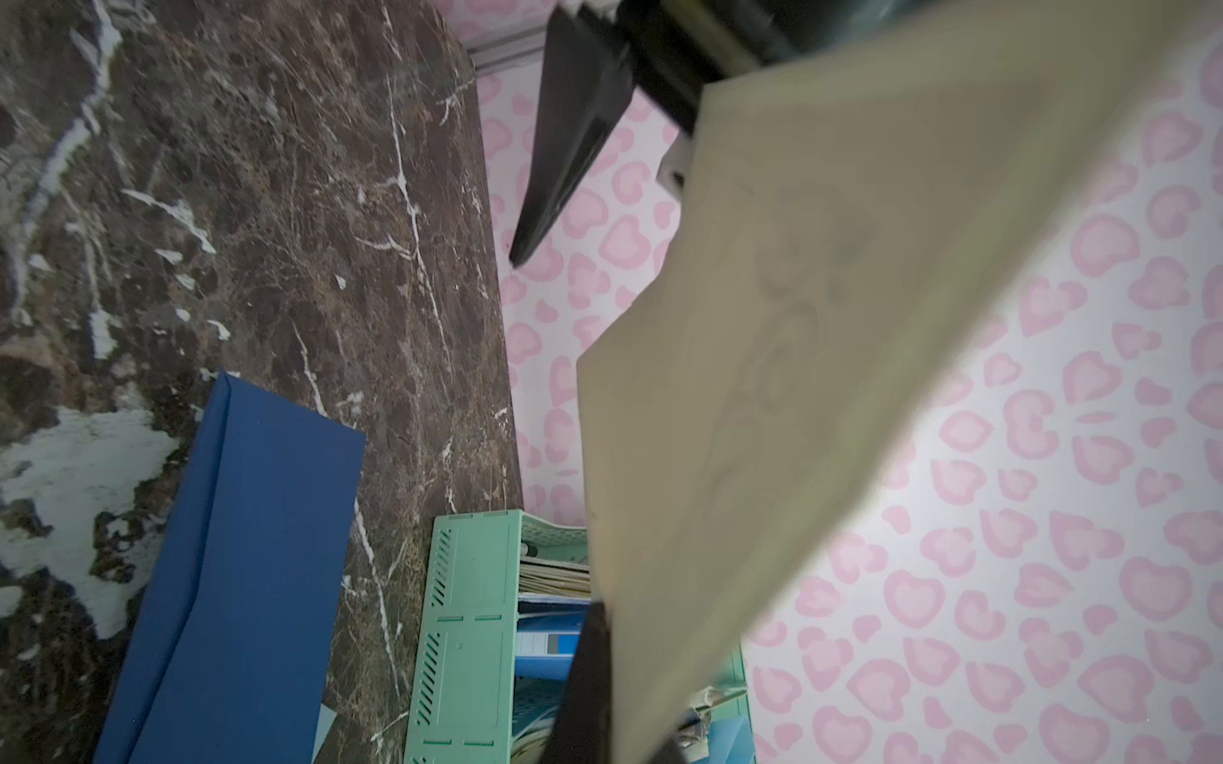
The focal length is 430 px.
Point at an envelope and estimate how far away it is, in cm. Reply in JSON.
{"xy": [218, 691], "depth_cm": 22.0}
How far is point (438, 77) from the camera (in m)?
0.521
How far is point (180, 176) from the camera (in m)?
0.236
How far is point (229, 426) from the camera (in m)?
0.243
